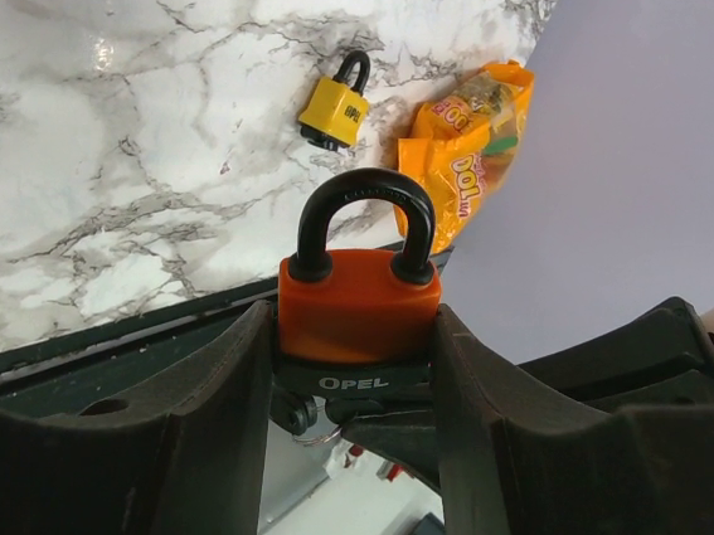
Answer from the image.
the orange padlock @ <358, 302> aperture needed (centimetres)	4.1
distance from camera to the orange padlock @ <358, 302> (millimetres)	121
